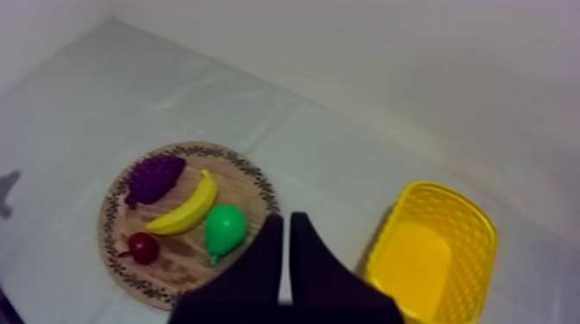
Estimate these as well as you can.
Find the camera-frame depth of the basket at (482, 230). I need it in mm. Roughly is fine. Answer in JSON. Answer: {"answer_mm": 480}
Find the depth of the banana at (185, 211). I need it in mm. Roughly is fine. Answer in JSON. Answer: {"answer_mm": 486}
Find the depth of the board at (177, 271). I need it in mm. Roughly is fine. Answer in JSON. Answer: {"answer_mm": 461}
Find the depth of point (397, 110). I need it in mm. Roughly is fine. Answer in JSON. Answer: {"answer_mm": 627}
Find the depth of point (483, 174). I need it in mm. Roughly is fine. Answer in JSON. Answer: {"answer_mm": 608}
